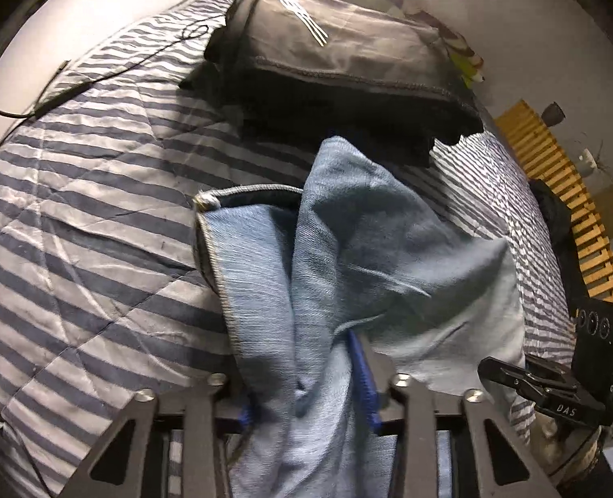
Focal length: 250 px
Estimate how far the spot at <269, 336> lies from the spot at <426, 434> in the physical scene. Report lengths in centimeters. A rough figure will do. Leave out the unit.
6
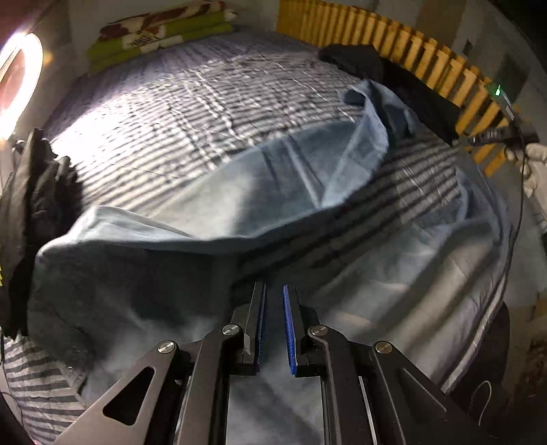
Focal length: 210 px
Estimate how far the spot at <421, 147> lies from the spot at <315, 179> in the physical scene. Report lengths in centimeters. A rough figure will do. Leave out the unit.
33
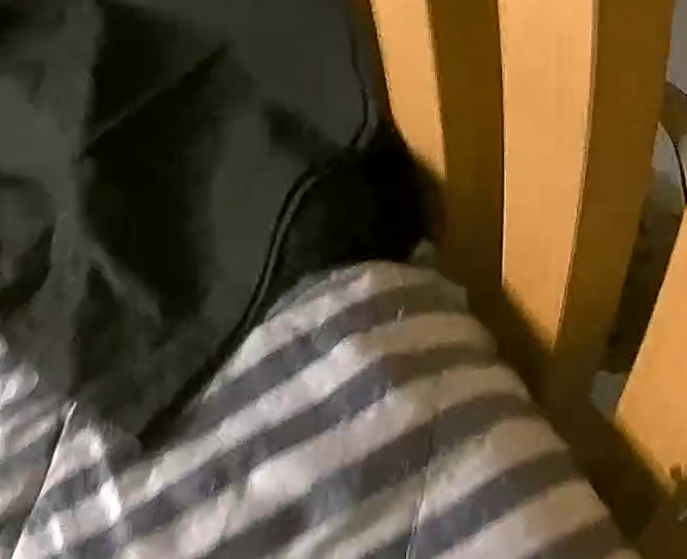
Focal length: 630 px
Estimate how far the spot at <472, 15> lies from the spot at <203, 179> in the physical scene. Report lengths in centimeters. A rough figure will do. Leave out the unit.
11
